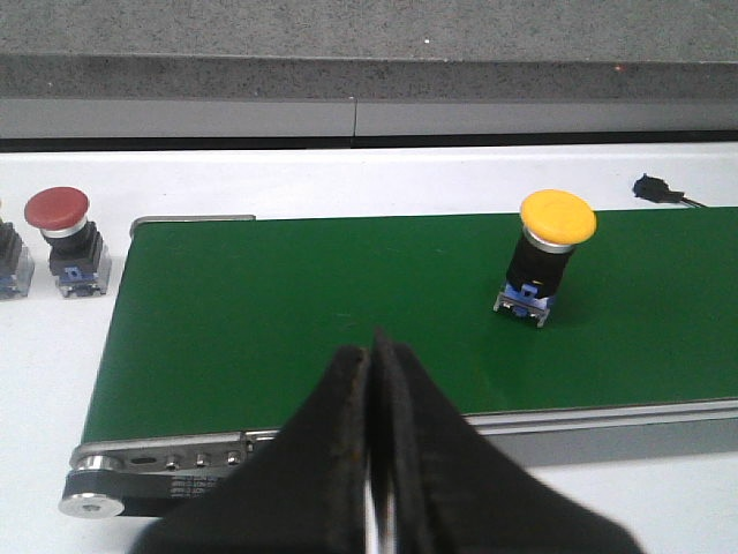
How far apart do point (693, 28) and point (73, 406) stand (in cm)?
62.8

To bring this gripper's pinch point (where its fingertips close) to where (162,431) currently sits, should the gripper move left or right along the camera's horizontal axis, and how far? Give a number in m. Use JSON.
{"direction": "left", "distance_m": 0.100}

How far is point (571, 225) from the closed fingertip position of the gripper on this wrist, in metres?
0.204

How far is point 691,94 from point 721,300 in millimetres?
273

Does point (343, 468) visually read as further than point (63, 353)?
No

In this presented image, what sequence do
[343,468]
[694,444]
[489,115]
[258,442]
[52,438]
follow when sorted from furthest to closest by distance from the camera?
1. [489,115]
2. [694,444]
3. [52,438]
4. [258,442]
5. [343,468]

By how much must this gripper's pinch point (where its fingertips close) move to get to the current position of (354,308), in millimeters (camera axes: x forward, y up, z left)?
(221, 0, 9)

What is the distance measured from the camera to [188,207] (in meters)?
0.483

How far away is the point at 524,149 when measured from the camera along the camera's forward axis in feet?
1.874

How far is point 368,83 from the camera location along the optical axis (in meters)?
0.503

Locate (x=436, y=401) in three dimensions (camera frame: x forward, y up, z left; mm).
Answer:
(88, -23, -10)

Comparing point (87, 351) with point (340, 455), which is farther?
point (87, 351)

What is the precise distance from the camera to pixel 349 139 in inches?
21.99

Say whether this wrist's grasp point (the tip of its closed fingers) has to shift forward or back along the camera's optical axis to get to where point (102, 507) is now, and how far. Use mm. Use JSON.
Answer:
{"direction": "forward", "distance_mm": 144}

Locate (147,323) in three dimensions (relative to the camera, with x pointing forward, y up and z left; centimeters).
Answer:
(32.0, -3.9, 12.5)

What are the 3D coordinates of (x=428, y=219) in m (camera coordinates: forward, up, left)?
(0.393, 0.023, -0.041)

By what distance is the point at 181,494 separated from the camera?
27.1cm

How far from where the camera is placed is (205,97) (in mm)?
501

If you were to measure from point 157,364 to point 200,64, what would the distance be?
0.898 ft

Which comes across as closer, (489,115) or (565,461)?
(565,461)

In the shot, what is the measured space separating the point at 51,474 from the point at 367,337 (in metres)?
0.195

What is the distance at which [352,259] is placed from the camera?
1.194 ft

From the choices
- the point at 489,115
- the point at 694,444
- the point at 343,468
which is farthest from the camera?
the point at 489,115

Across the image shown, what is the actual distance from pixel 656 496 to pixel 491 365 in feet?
0.440

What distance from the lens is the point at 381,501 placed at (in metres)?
0.106

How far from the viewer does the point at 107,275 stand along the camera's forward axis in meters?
0.418

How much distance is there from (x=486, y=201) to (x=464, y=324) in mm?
208
